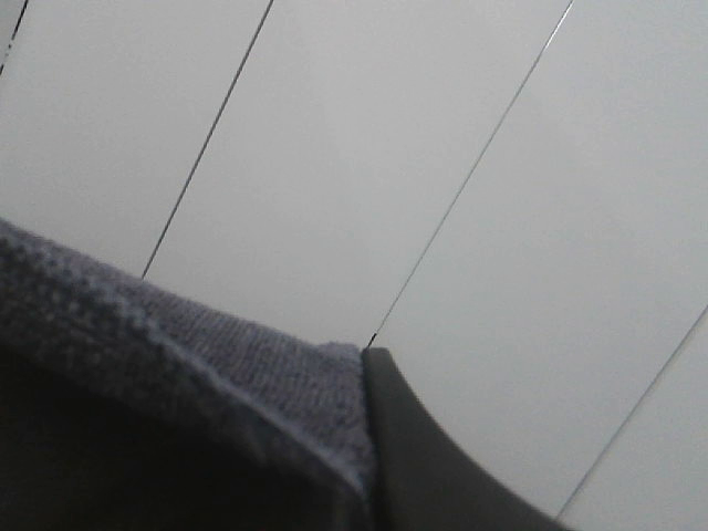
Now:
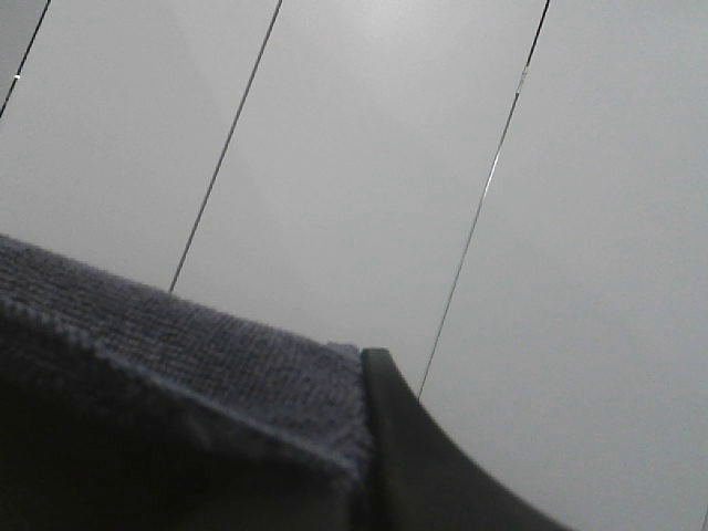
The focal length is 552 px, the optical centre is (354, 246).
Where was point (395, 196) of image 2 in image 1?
[436, 75]
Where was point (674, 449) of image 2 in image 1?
[630, 335]
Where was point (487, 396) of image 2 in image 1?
[481, 268]
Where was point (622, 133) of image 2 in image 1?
[673, 43]
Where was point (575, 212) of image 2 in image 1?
[604, 117]
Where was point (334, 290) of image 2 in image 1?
[364, 156]
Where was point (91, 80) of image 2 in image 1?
out of view
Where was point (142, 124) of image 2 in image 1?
out of view
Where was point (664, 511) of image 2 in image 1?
[606, 380]
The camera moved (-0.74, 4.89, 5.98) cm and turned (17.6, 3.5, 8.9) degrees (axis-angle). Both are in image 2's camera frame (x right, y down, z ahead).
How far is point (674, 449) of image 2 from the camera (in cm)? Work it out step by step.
In image 1: (630, 335)
Lens distortion: small
Without the rotation = (630, 335) rotated by (-17.6, -3.5, -8.9) degrees = (636, 471)
Shift in x = 636 − 674 = -38 px
Pixels from centre = 636 − 354 = 282 px
Depth = (focal length × move right − pixels from centre × move ahead) / shift = (552 × (-0.74) − 282 × 5.98) / (-38) = (-408.48 − 1686.36) / (-38) = -2094.84 / (-38) = 55.1 cm
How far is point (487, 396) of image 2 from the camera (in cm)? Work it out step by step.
In image 1: (481, 268)
Lens distortion: small
Without the rotation = (481, 268) rotated by (-17.6, -3.5, -8.9) degrees = (467, 425)
Shift in y = 425 − 396 = 29 px
Pixels from centre = 425 − 246 = 179 px
Depth = (focal length × move down − pixels from centre × move ahead) / shift = (552 × 4.89 − 179 × 5.98) / 29 = (2699.28 − 1070.42) / 29 = 1628.86 / 29 = 56.2 cm
